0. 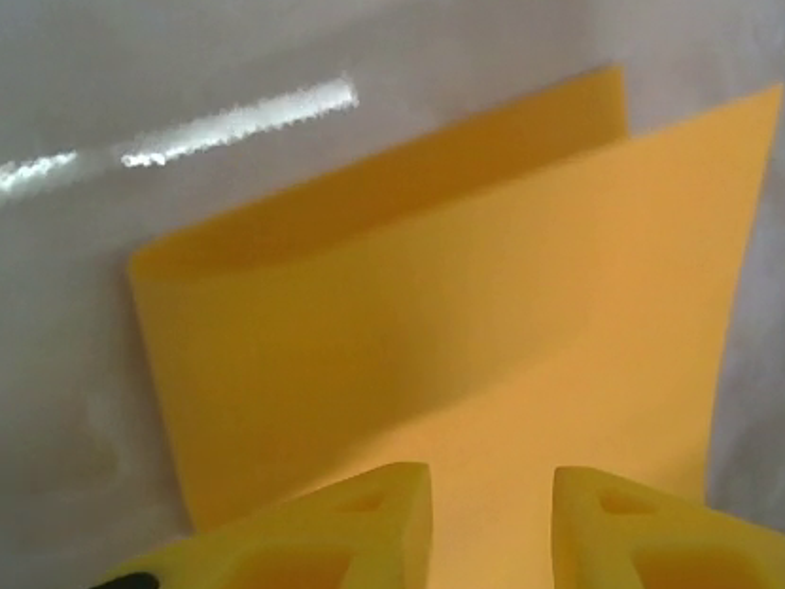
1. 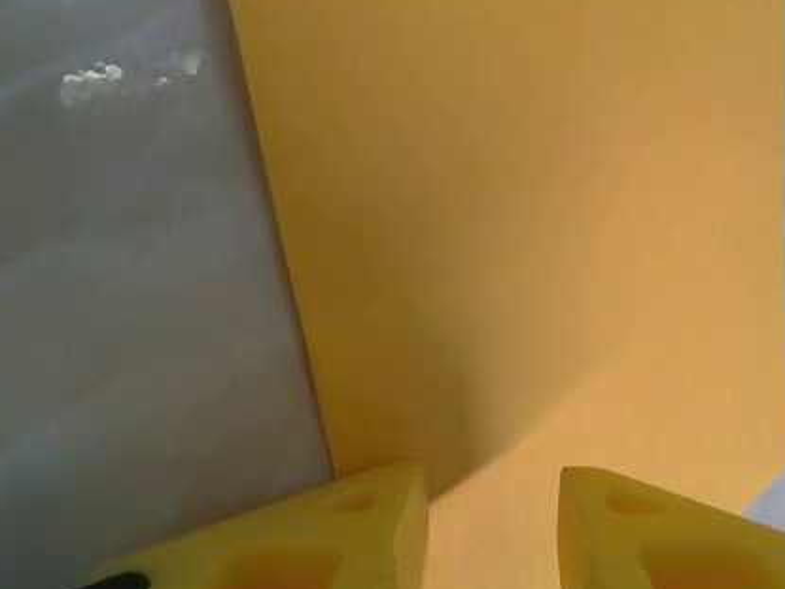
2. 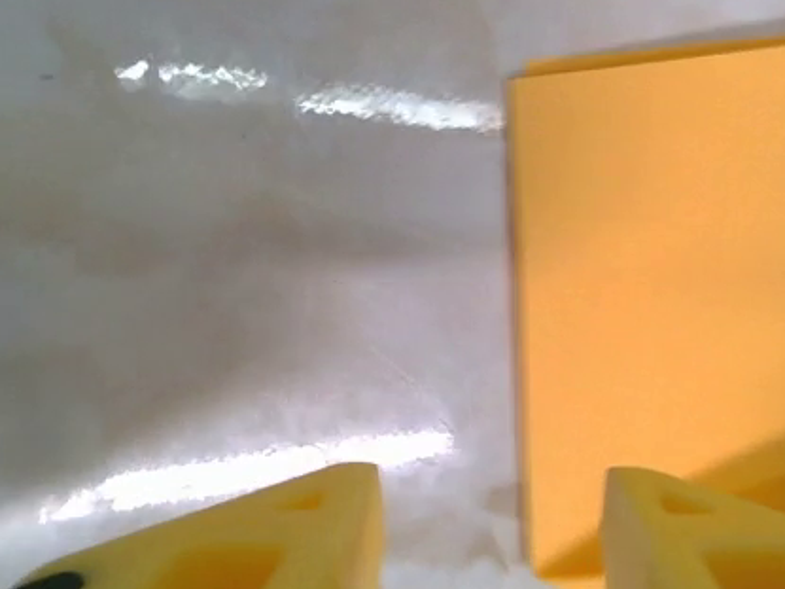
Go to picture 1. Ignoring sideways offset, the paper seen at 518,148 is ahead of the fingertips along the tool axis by 2.0 centimeters.
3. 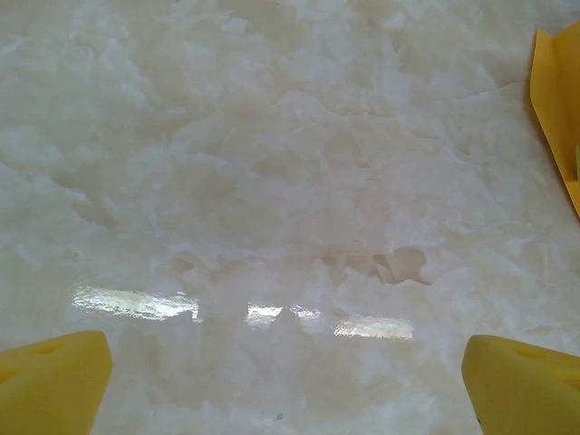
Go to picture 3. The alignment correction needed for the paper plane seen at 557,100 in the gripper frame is 23.2 centimeters to the right and 3.2 centimeters up.
